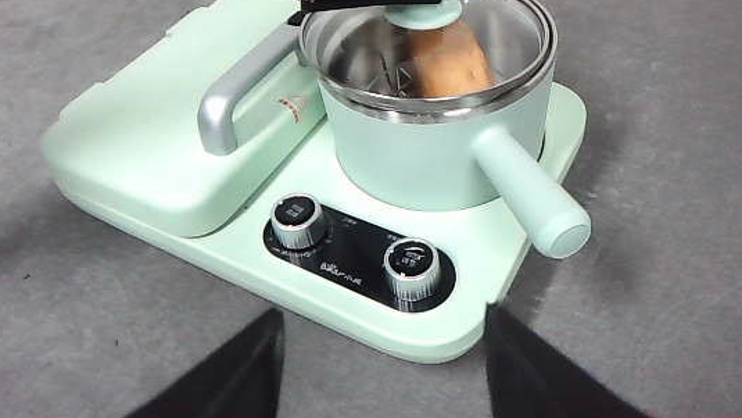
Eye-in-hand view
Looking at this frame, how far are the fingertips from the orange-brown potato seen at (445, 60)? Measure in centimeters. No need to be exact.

about 29 cm

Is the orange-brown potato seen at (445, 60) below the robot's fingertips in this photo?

no

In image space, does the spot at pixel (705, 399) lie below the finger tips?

yes

